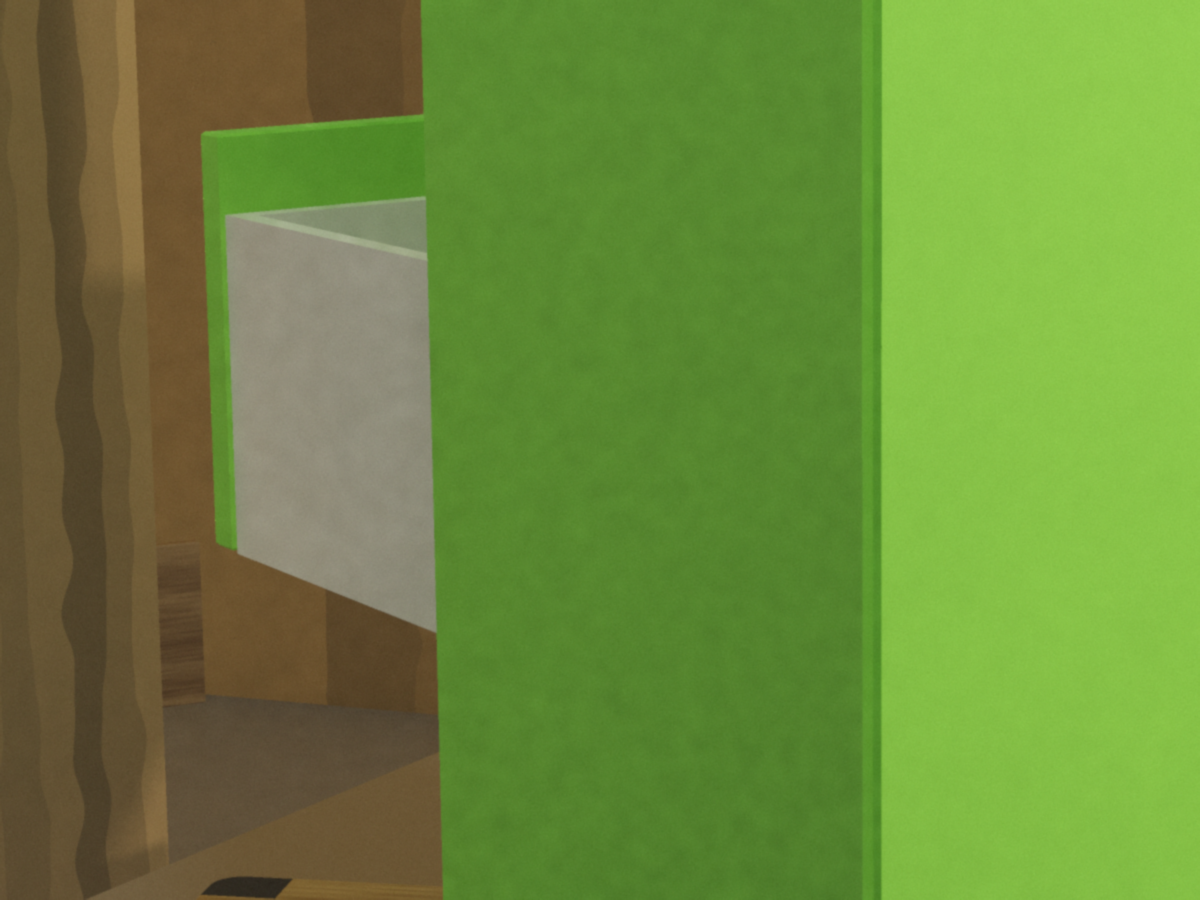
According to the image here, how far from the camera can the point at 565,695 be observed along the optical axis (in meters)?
1.010

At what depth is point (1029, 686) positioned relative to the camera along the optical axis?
912mm

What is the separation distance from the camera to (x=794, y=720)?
0.914 m

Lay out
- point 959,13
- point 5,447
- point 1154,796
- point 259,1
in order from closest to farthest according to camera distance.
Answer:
point 959,13 < point 1154,796 < point 5,447 < point 259,1

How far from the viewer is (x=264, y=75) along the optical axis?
4.434 metres

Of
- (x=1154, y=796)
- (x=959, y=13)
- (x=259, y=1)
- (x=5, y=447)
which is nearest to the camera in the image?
(x=959, y=13)

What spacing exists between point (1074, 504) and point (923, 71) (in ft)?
0.405

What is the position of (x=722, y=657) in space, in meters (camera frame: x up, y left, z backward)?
(-0.055, -0.032, -0.939)

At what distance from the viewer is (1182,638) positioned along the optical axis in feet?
3.078

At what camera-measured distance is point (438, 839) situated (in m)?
1.420

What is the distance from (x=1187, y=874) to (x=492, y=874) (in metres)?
0.217

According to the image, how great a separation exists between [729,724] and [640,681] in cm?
4.3

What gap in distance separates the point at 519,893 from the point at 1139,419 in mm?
249

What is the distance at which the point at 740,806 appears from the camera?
94.0 cm

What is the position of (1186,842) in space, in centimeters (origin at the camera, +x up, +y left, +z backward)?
(-10.5, -15.6, -95.1)

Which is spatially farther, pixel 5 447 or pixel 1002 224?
pixel 5 447

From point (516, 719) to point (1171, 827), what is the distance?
198 mm

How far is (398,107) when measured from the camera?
437.8 centimetres

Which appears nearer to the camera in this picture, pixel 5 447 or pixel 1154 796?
pixel 1154 796

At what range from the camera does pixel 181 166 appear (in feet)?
14.760

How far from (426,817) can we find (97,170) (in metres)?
0.342

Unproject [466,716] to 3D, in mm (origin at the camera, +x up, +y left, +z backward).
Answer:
(-79, 40, -1060)
